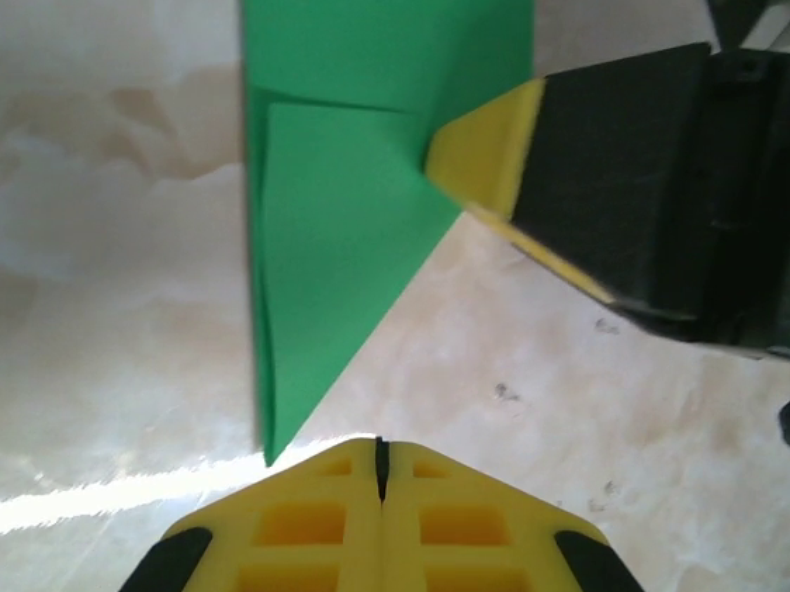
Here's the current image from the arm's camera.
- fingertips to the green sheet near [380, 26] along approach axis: 9.5 centimeters
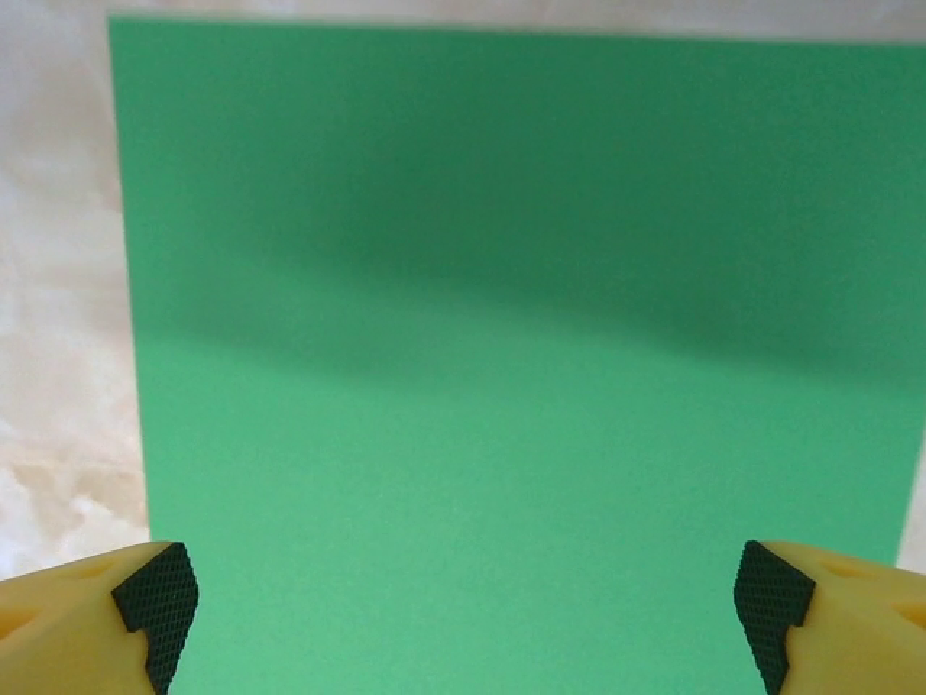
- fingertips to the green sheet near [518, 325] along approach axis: 5.3 centimeters
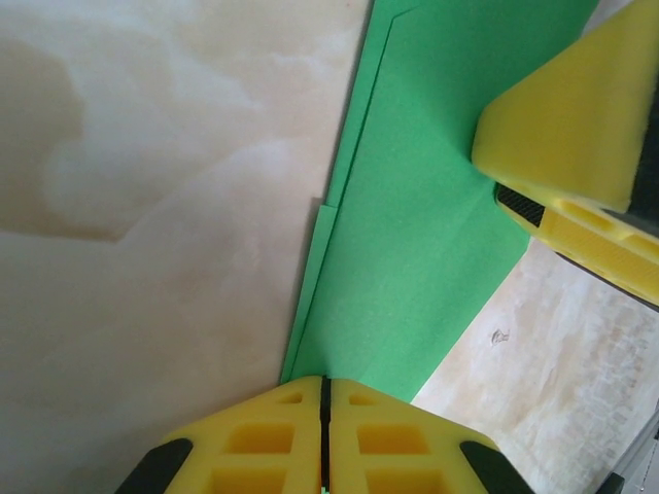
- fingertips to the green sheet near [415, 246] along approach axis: 2.2 centimeters
